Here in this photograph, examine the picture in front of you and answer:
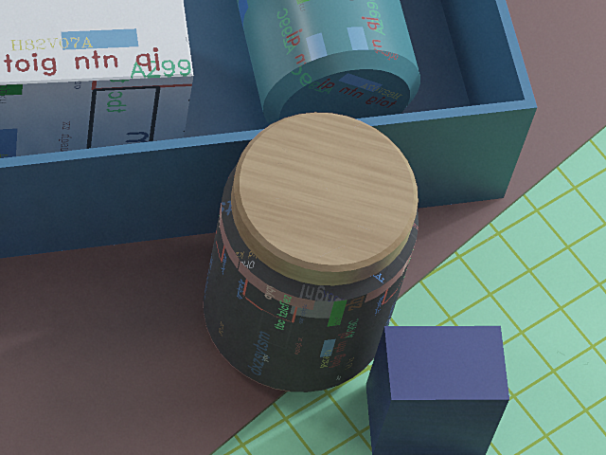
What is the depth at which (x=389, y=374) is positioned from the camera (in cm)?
105.3

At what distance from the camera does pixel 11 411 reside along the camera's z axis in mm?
1079

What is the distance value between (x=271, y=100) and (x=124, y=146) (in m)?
0.086

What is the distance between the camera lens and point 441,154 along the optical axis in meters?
1.116

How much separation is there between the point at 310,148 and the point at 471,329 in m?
0.104

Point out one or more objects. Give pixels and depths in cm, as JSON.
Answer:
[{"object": "block", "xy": [436, 390], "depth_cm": 105.2}]

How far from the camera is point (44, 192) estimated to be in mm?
1075

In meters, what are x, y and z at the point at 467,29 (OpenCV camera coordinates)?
(0.074, -0.089, 1.172)

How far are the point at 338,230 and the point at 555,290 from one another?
0.531 ft

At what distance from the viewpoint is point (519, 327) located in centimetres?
113.3

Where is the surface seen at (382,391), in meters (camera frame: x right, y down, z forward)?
(0.033, 0.067, 1.070)

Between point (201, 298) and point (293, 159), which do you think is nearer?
point (293, 159)

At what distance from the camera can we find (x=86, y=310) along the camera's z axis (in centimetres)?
110.8

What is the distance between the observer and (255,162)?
1030 millimetres

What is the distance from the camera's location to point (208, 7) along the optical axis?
3.909 feet

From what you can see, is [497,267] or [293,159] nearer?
[293,159]

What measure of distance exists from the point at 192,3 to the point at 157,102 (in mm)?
109
